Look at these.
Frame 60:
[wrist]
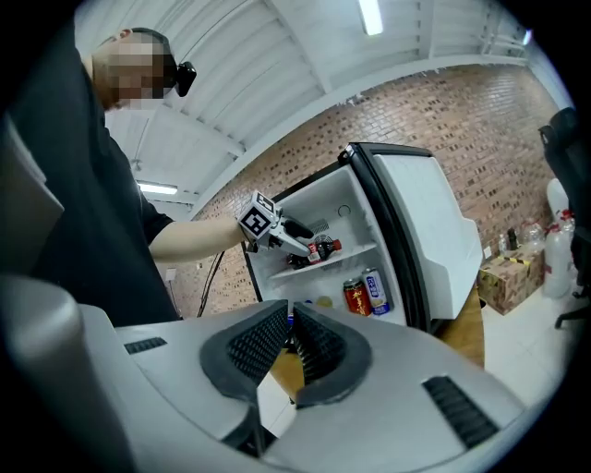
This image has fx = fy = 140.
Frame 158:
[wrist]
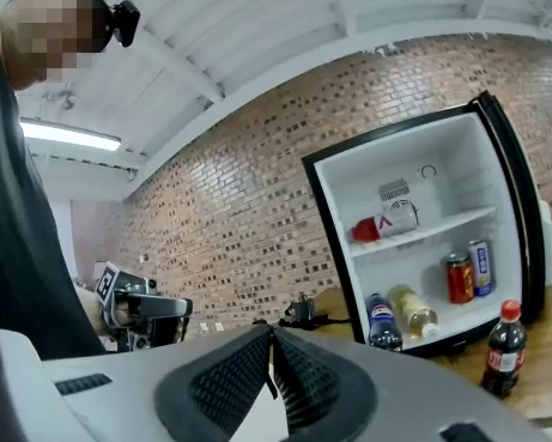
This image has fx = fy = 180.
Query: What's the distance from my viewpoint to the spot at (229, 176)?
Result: Around 1.80 meters.
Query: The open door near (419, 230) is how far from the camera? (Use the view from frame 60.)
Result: Around 0.25 meters.
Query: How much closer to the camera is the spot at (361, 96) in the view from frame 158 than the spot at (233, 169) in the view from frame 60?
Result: 0.77 meters.
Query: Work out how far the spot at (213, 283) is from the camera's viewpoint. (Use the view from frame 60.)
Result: Around 2.47 meters.
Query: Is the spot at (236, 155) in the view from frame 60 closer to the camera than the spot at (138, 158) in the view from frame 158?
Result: Yes.
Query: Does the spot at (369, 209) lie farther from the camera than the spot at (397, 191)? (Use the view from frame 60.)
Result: Yes.
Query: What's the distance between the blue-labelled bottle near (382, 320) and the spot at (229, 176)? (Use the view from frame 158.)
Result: Around 1.76 meters.
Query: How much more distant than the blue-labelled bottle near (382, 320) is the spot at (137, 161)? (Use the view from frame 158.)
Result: Around 1.99 meters.
